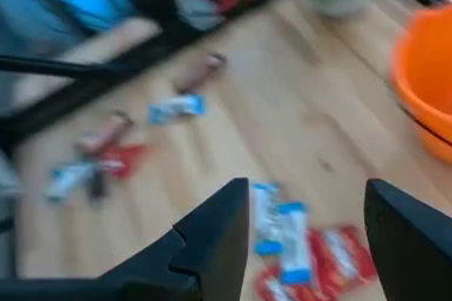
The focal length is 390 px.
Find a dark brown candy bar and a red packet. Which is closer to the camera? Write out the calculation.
Dark brown candy bar: at (189, 83), depth: about 64.9 cm
Red packet: at (344, 263), depth: about 41.8 cm
Comparison: 41.8 < 64.9
Closer to the camera: red packet
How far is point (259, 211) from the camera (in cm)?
48.1
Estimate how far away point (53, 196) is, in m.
0.60
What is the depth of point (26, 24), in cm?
183.2
